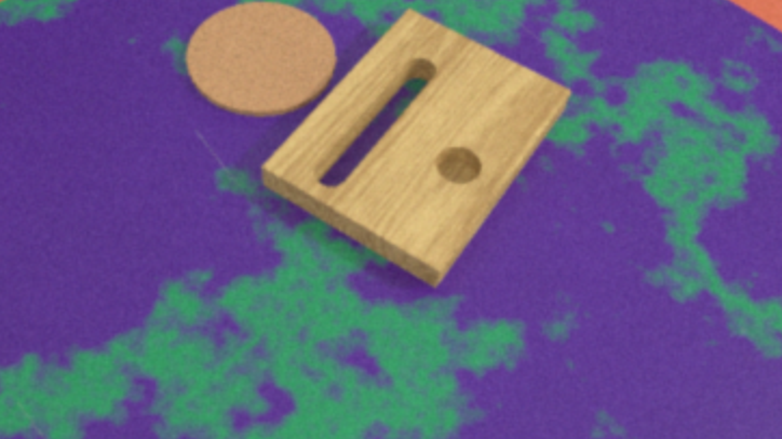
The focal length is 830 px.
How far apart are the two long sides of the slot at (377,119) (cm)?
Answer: 1.8
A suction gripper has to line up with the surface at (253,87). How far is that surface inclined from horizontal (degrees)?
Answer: 0
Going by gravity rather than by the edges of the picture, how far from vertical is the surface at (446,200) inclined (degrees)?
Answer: 90
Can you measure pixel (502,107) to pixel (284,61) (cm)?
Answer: 12.8
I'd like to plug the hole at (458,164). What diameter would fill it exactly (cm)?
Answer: 2.4
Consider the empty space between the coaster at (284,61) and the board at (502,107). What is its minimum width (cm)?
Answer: 1.2
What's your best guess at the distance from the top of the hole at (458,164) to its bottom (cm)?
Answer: 1.3
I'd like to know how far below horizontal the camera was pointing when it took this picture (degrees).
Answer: 56
